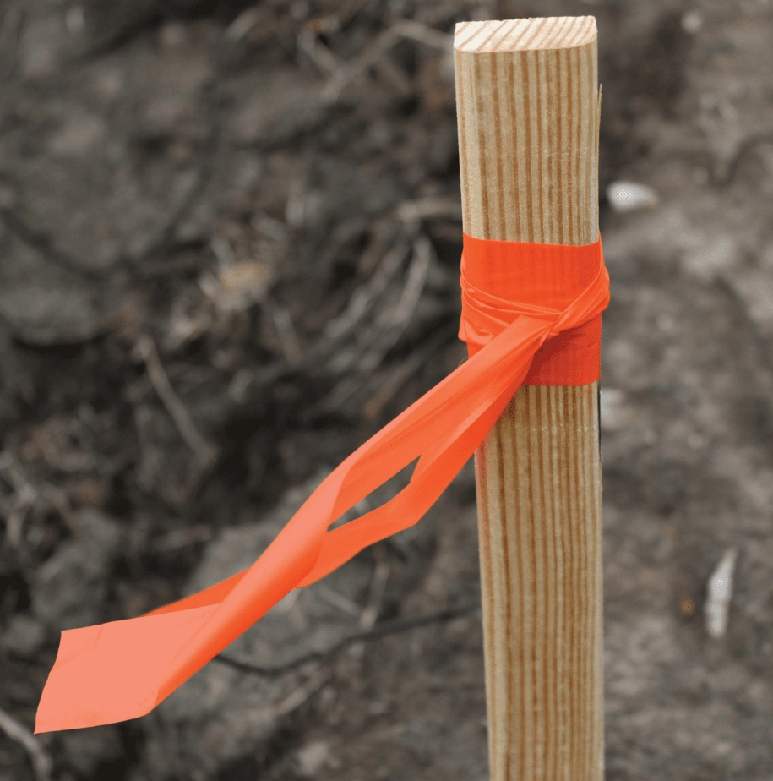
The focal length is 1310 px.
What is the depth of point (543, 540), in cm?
38.8
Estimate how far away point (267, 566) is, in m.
0.36
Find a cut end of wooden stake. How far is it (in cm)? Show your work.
Position in the image: (525, 35)
Opposite edges: (454, 38), (596, 30)
Size in pixels = √((596 − 454)² + (38 − 30)²) = 142 px
Actual size ≈ 3.8 cm
Distance = focal length × actual size / size in pixels = 1310 × 3.8 / 142 = 35.1 cm
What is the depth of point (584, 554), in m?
0.39
